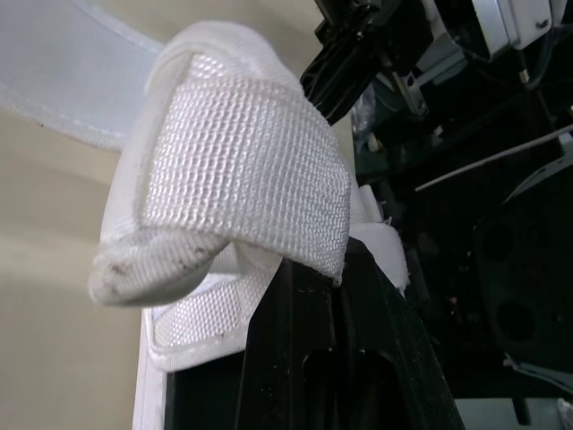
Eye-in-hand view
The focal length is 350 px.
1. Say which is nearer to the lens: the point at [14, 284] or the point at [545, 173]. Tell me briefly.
the point at [14, 284]
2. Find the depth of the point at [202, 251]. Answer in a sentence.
That's 0.059 meters.
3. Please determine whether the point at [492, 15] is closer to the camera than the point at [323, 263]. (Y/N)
N
